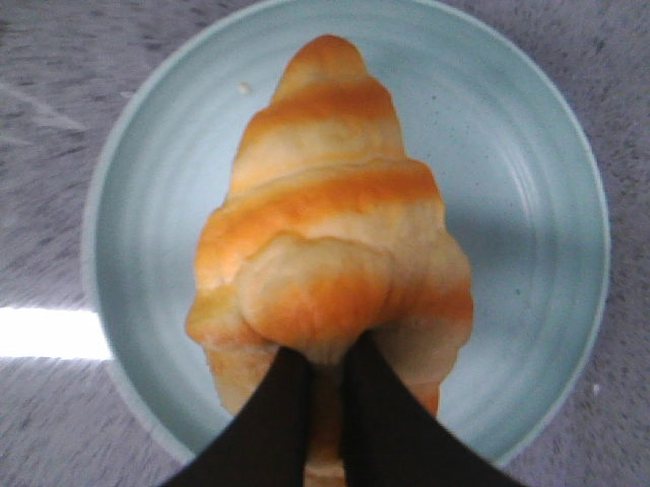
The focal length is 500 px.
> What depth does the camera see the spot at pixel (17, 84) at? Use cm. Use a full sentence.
Measured from the camera, the spot at pixel (17, 84) is 19.3 cm away.
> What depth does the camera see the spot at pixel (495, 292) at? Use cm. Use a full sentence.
Measured from the camera, the spot at pixel (495, 292) is 22.7 cm away.
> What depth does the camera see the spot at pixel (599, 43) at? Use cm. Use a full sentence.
Measured from the camera, the spot at pixel (599, 43) is 23.6 cm away.
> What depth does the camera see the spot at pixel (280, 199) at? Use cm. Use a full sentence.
Measured from the camera, the spot at pixel (280, 199) is 11.2 cm away.
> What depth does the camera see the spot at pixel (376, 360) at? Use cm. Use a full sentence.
Measured from the camera, the spot at pixel (376, 360) is 9.6 cm away.
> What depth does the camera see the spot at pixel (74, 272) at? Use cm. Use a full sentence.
Measured from the camera, the spot at pixel (74, 272) is 20.0 cm away.
